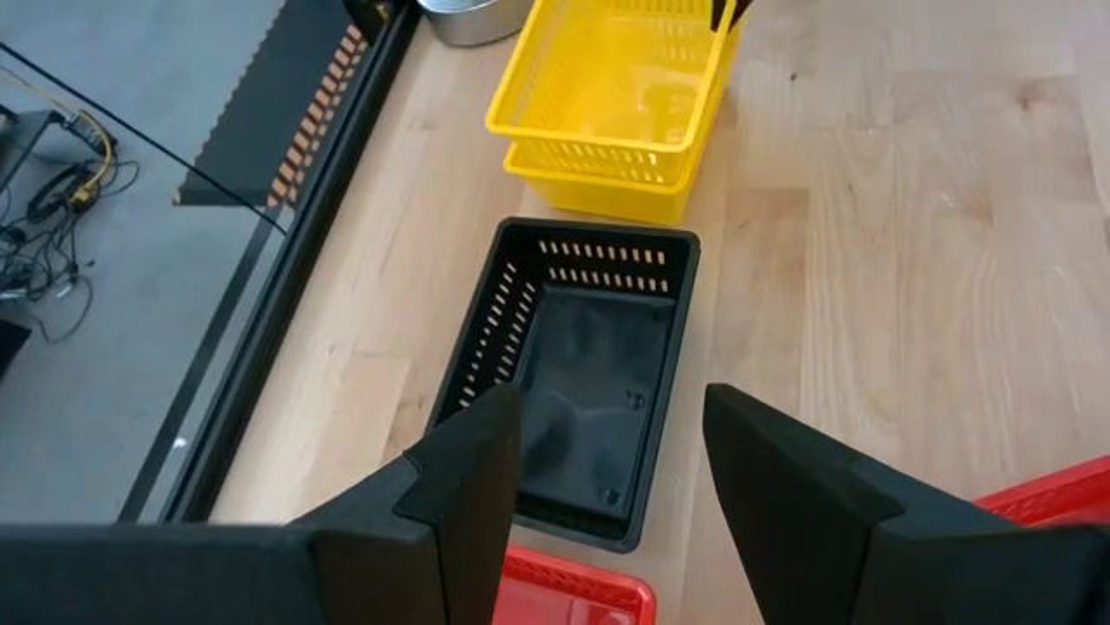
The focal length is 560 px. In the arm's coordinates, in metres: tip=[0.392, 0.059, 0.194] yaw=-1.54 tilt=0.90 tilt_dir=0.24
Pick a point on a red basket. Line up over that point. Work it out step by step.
Red basket: pixel (1065, 497)
Where the gripper would land: (688, 553)
Offset right in the picture: about 0.163 m
Offset up in the picture: about 0.014 m
Picture right, in the arm's axes = (cos(yaw), sin(yaw)) = (cos(-1.54), sin(-1.54)) = (0.031, -1.000)
Picture up, in the arm's axes = (-sin(yaw), cos(yaw)) = (1.000, 0.031)
Move = offset right * picture right + offset up * picture up = 0.163 * (0.031, -1.000) + 0.014 * (1.000, 0.031) = (0.019, -0.163) m
Target = tip + move = (0.392, 0.059) + (0.019, -0.163) = (0.411, -0.104) m
Length of the move = sqrt(0.019^2 + (-0.163)^2) = 0.164 m
Lined up before moving (within 0.02 m)? 0.164 >= 0.02, so no
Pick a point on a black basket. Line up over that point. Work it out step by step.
Black basket: pixel (576, 315)
Where the gripper would land: (688, 553)
Offset right in the picture: about -0.051 m
Offset up in the picture: about 0.139 m
Picture right, in the arm's axes = (cos(yaw), sin(yaw)) = (cos(-1.54), sin(-1.54)) = (0.031, -1.000)
Picture up, in the arm's axes = (-sin(yaw), cos(yaw)) = (1.000, 0.031)
Move = offset right * picture right + offset up * picture up = -0.051 * (0.031, -1.000) + 0.139 * (1.000, 0.031) = (0.137, 0.055) m
Target = tip + move = (0.392, 0.059) + (0.137, 0.055) = (0.529, 0.114) m
Length of the move = sqrt(0.137^2 + 0.055^2) = 0.148 m
Lined up before moving (within 0.02 m)? 0.148 >= 0.02, so no
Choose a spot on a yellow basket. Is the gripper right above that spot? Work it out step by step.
Yellow basket: pixel (607, 98)
Where the gripper would land: (688, 553)
Offset right in the picture: about -0.019 m
Offset up in the picture: about 0.304 m
Picture right, in the arm's axes = (cos(yaw), sin(yaw)) = (cos(-1.54), sin(-1.54)) = (0.031, -1.000)
Picture up, in the arm's axes = (-sin(yaw), cos(yaw)) = (1.000, 0.031)
Move = offset right * picture right + offset up * picture up = -0.019 * (0.031, -1.000) + 0.304 * (1.000, 0.031) = (0.303, 0.028) m
Target = tip + move = (0.392, 0.059) + (0.303, 0.028) = (0.695, 0.087) m
Length of the move = sqrt(0.303^2 + 0.028^2) = 0.304 m
Lined up (within 0.02 m)? 0.304 >= 0.02, so no
